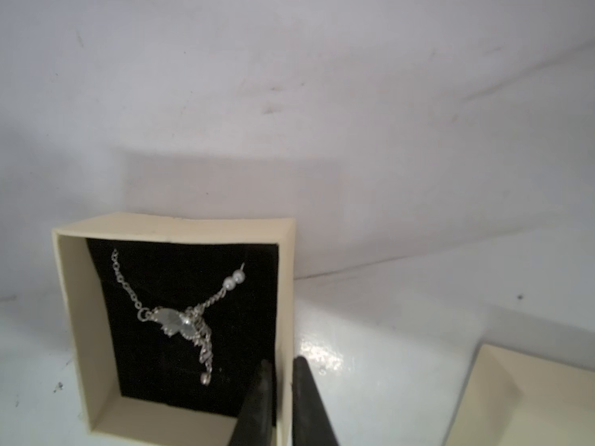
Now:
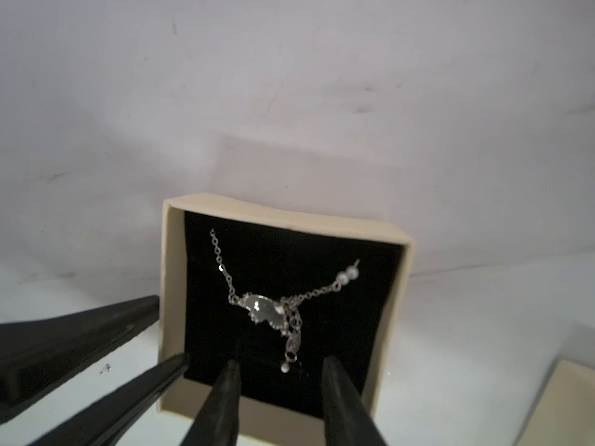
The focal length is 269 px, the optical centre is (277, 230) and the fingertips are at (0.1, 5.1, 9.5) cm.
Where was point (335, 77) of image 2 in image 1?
[241, 79]
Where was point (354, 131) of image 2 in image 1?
[265, 132]
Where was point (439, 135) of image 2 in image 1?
[347, 130]
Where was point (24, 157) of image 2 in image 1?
out of view
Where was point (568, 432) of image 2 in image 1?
[489, 415]
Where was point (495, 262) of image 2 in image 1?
[413, 251]
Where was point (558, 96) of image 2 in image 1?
[457, 83]
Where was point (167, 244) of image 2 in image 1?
[64, 271]
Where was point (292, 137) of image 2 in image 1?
[206, 144]
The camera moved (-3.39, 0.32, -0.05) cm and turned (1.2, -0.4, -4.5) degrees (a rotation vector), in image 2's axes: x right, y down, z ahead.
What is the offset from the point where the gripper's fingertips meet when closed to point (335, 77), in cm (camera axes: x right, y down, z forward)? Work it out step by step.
Same point in image 1: (241, 79)
Lens distortion: small
Without the rotation = (241, 79) rotated by (-1.2, 0.4, 4.5) degrees = (255, 84)
Parallax in x = 255 - 335 = -80 px
Pixels from centre = 255 - 277 = -22 px
Depth = (focal length * move right - pixels from centre * move ahead) / parallax = (269 * (-3.39) - (-22) * (-0.05)) / (-80) = (-911.91 - 1.1) / (-80) = -913.01 / (-80) = 11.4 cm
Right of the camera: about 2.5 cm
Down from the camera: about -6.0 cm
From the fingertips = (right, down, depth) - fingertips = (2.5, -6.0, 11.4) - (0.1, 5.1, 9.5) = (2.4, -11.1, 1.9) cm
Would closing now pinch that exact spot? no
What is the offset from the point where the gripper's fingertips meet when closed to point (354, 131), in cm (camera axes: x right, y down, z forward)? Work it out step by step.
Same point in image 1: (265, 132)
Lens distortion: small
Without the rotation = (265, 132) rotated by (-1.2, 0.4, 4.5) degrees = (274, 138)
Parallax in x = 274 - 354 = -80 px
Pixels from centre = 274 - 277 = -3 px
Depth = (focal length * move right - pixels from centre * move ahead) / parallax = (269 * (-3.39) - (-3) * (-0.05)) / (-80) = (-911.91 - 0.15) / (-80) = -912.06 / (-80) = 11.4 cm
Right of the camera: about 3.3 cm
Down from the camera: about -3.9 cm
From the fingertips = (right, down, depth) - fingertips = (3.3, -3.9, 11.4) - (0.1, 5.1, 9.5) = (3.2, -9.0, 1.9) cm
Would closing now pinch that exact spot? no
